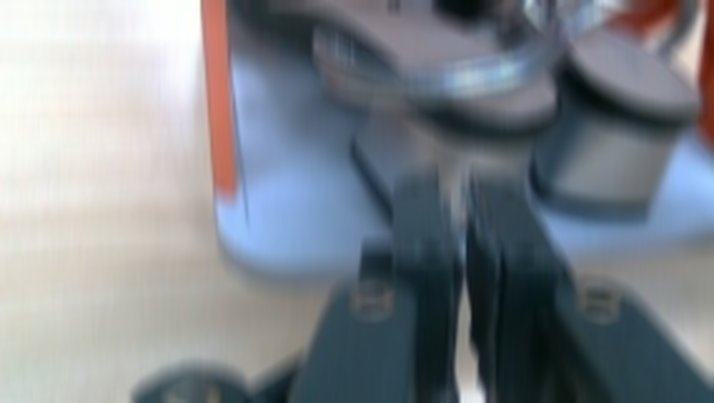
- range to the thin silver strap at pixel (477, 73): 132 mm
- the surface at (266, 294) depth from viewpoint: 175 mm
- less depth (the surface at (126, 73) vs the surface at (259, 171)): the surface at (259, 171)
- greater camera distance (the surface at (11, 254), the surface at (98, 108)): the surface at (98, 108)
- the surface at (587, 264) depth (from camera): 204 mm
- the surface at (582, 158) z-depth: 191 mm
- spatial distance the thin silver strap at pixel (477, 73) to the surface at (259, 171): 94 mm
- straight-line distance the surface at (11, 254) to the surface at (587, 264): 196 mm
